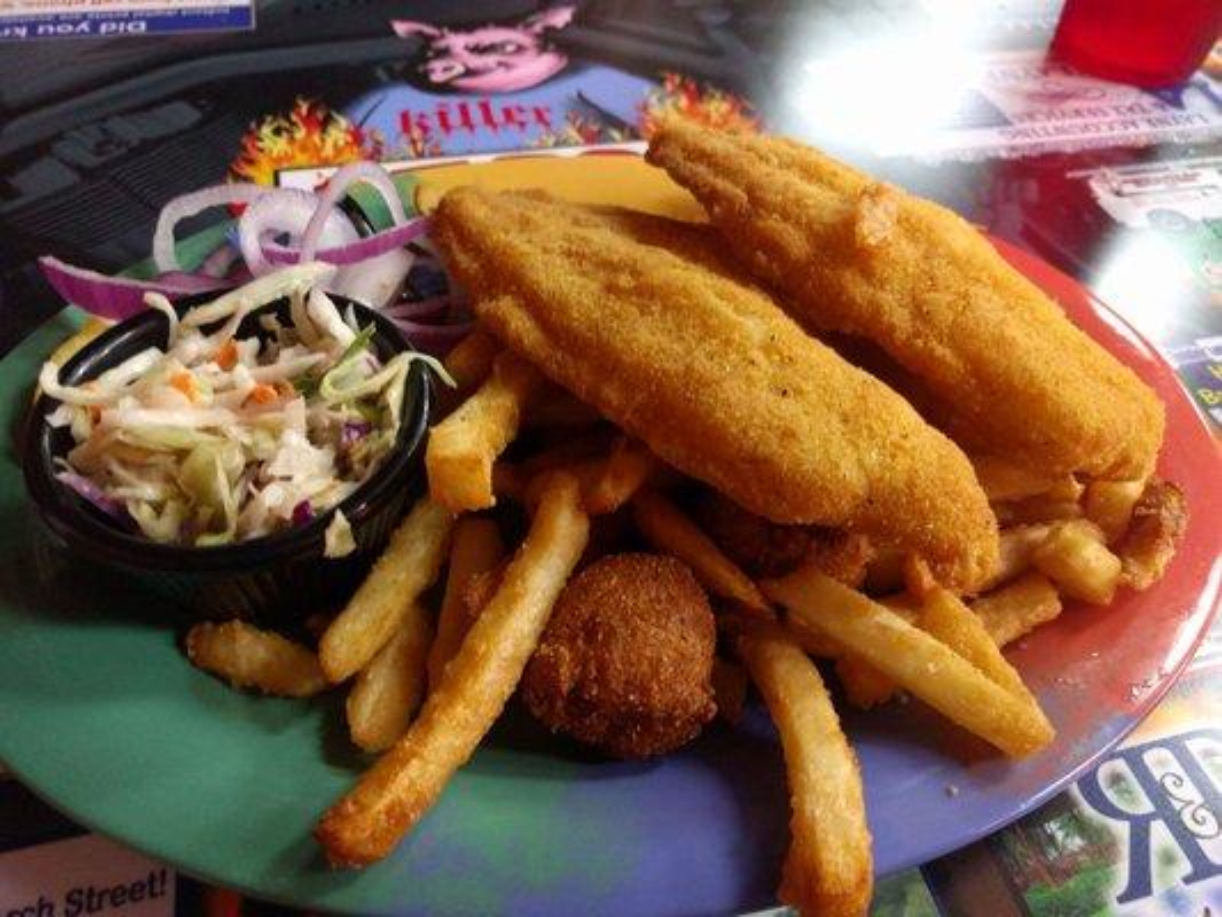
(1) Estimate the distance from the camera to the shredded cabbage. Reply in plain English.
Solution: Depth: 35.5 centimeters.
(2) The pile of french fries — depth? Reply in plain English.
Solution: Somewhere near 34.7 centimeters.
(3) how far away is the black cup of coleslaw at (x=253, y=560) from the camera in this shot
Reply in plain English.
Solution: Looks like 33.5 centimeters.
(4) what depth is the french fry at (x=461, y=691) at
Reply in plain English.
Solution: Maybe 31.5 centimeters.
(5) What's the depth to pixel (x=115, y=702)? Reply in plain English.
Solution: Somewhere near 32.9 centimeters.
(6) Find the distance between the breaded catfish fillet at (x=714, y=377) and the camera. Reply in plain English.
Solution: It's about 33.6 centimeters away.
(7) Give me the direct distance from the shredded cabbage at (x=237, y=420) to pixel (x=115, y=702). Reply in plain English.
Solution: ~6.6 centimeters
